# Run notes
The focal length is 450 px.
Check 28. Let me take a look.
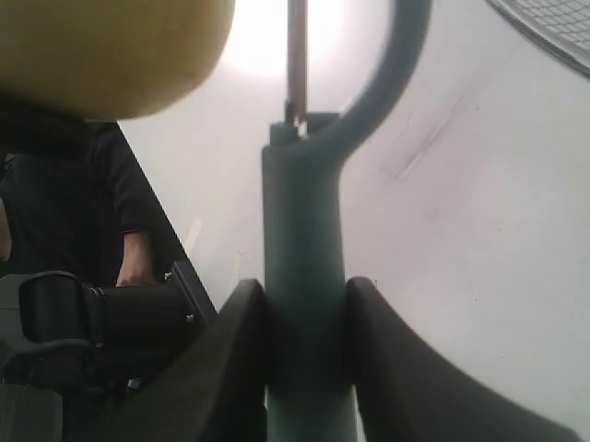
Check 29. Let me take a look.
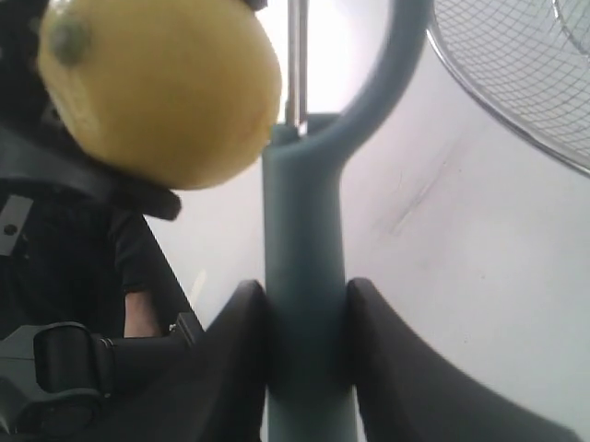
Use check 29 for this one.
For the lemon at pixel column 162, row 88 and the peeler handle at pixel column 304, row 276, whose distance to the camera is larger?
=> That would be the lemon.
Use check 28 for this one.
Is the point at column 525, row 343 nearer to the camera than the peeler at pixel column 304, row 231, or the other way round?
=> Closer: the peeler at pixel column 304, row 231
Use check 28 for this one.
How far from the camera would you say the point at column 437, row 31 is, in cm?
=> Maybe 28.5 centimeters.
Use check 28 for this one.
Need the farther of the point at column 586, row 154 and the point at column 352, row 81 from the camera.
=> The point at column 352, row 81, by depth.
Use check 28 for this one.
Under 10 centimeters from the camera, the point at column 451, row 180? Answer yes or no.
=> No
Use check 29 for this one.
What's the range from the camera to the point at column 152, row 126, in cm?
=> 12.4 centimeters, roughly.
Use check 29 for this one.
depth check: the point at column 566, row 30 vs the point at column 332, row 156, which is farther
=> Looks like the point at column 566, row 30.
